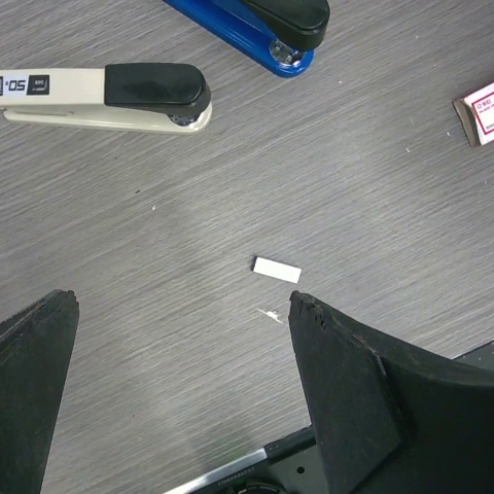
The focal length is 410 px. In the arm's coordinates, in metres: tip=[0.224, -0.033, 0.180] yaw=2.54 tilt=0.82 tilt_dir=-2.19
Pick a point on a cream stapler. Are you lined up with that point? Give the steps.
Cream stapler: pixel (163, 98)
Going straight down, the gripper lands at: (179, 259)
Offset right in the picture ≈ -0.010 m
Offset up in the picture ≈ 0.105 m
Picture right, in the arm's axes = (cos(yaw), sin(yaw)) = (cos(2.54), sin(2.54)) = (-0.824, 0.566)
Picture up, in the arm's axes = (-sin(yaw), cos(yaw)) = (-0.566, -0.824)
Move = offset right * picture right + offset up * picture up = -0.010 * (-0.824, 0.566) + 0.105 * (-0.566, -0.824) = (-0.051, -0.092) m
Target = tip + move = (0.224, -0.033) + (-0.051, -0.092) = (0.173, -0.125) m
Distance to move = sqrt((-0.051)^2 + (-0.092)^2) = 0.105 m
Lined up (within 0.02 m)? 0.105 >= 0.02, so no
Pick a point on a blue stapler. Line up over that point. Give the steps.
Blue stapler: pixel (279, 33)
Going straight down, the gripper lands at: (179, 259)
Offset right in the picture ≈ 0.064 m
Offset up in the picture ≈ 0.151 m
Picture right, in the arm's axes = (cos(yaw), sin(yaw)) = (cos(2.54), sin(2.54)) = (-0.824, 0.566)
Picture up, in the arm's axes = (-sin(yaw), cos(yaw)) = (-0.566, -0.824)
Move = offset right * picture right + offset up * picture up = 0.064 * (-0.824, 0.566) + 0.151 * (-0.566, -0.824) = (-0.138, -0.088) m
Target = tip + move = (0.224, -0.033) + (-0.138, -0.088) = (0.086, -0.121) m
Distance to move = sqrt((-0.138)^2 + (-0.088)^2) = 0.164 m
Lined up before moving (within 0.02 m)? 0.164 >= 0.02, so no
